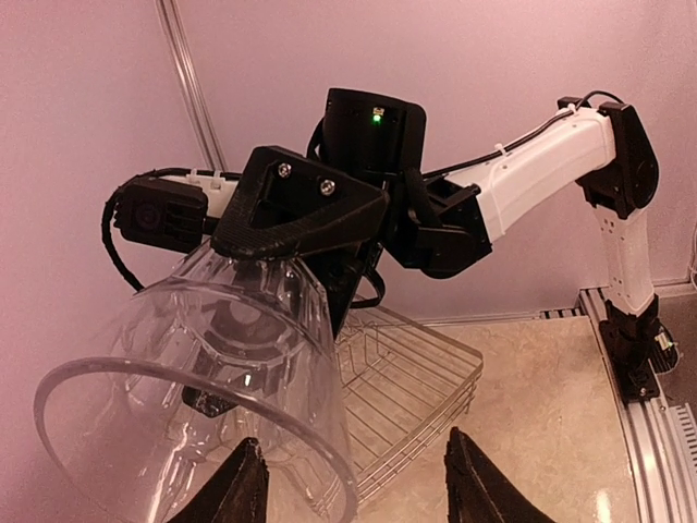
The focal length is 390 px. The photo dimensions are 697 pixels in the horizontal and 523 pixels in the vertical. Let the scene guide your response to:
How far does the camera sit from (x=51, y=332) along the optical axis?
414mm

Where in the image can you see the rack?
(474, 365)

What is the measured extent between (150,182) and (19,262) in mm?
374

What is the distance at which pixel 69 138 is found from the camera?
0.46 meters

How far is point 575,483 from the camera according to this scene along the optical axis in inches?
15.63

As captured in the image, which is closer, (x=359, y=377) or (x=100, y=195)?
(x=100, y=195)

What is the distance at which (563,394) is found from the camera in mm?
533

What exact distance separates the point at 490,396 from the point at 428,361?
146 mm

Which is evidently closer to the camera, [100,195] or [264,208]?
[264,208]

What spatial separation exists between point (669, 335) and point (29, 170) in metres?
1.08

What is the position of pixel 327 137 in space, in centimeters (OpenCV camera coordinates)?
(-1.6, -8.7, 25.9)

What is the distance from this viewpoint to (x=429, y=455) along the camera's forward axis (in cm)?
51.4

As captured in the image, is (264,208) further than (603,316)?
No

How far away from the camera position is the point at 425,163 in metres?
0.69

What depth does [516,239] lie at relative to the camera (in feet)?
2.34

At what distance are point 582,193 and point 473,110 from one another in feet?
0.86

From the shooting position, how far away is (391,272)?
827 millimetres

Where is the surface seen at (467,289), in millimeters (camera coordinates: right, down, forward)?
(253, 58, 798)
